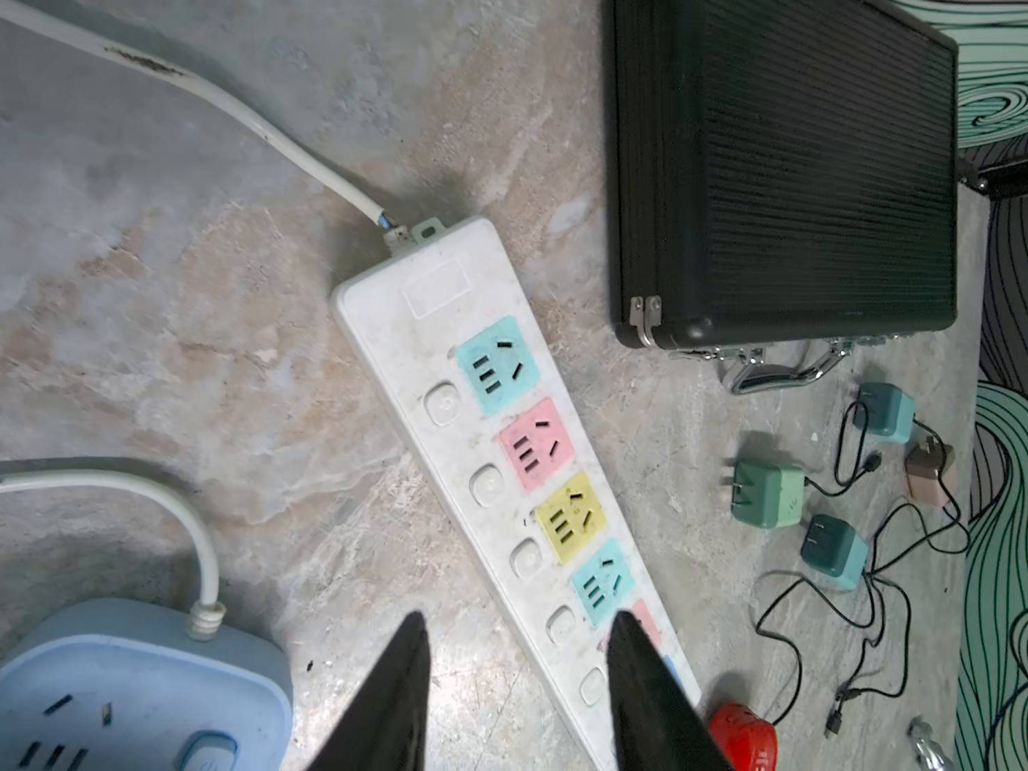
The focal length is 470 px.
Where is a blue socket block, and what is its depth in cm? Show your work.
Location: (497, 363)
Edge pixels: (481, 331), (516, 399)
Span in the image = sqrt((516 - 481)^2 + (399 - 331)^2) = 76 px
Physical span: about 3.4 cm
Depth = focal length * physical span / span in the image = 470 * 3.4 / 76 = 21.0 cm
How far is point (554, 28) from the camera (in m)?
0.260
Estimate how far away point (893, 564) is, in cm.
45.3
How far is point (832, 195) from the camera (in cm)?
27.9
